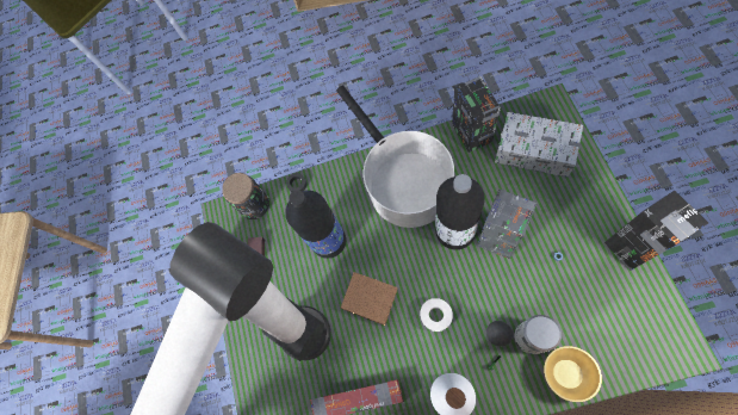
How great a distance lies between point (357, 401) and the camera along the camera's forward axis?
3.458 ft

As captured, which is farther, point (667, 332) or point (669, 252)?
point (669, 252)

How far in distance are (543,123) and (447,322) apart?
49.4 cm

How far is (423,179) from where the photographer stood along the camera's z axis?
123.0 cm

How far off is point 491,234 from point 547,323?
193 mm

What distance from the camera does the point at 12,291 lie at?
1502 millimetres

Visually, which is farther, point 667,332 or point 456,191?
point 667,332

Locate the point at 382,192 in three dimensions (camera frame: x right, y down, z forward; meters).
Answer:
(0.029, -0.037, 1.231)

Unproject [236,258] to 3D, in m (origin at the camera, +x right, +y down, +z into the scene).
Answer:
(-0.161, 0.062, 0.592)

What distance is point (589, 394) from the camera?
102.6 cm

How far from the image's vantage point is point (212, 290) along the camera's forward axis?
0.58m

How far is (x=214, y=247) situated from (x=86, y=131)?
2.04 m

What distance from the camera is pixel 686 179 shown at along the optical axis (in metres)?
1.85

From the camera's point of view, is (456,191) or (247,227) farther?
(247,227)

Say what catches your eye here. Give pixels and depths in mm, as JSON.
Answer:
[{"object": "bottle", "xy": [458, 211], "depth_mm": 939}, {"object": "box", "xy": [357, 401], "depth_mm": 1054}]

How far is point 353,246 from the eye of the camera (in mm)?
1200

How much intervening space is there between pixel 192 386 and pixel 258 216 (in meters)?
0.62

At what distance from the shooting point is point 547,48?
2.08m
